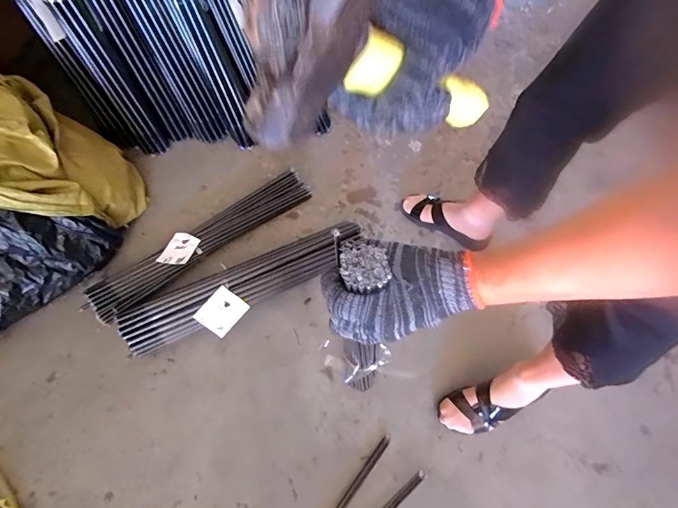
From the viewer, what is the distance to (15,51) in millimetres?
1297

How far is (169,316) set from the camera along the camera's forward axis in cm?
82.9

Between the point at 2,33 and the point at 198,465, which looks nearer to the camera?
the point at 198,465

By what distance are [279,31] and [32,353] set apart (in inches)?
39.34

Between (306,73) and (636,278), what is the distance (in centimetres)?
23.6

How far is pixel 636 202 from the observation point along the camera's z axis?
0.813ft

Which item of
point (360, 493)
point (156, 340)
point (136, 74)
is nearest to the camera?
point (360, 493)

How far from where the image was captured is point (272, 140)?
20.6 centimetres

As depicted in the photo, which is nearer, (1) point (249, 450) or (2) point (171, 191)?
(1) point (249, 450)

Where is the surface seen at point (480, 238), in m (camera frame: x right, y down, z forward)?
(0.337, -0.037, 0.940)

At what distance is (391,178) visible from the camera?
1.085m

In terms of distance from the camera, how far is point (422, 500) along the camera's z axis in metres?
0.737

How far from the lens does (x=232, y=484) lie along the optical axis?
2.431 feet

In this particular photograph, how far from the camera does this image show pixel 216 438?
2.550ft

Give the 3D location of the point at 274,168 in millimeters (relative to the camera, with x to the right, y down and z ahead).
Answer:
(-182, -244, 1118)

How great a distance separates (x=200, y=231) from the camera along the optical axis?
965 millimetres

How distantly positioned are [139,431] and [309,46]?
0.856 meters

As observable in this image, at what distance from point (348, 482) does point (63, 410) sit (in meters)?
0.601

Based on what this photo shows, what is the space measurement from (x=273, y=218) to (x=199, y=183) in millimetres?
238

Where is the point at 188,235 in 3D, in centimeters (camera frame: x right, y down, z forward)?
(-36.3, -4.4, 95.1)

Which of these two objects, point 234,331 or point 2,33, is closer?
point 234,331

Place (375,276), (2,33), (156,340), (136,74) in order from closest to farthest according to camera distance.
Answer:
(375,276), (156,340), (136,74), (2,33)

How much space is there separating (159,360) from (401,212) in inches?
26.82
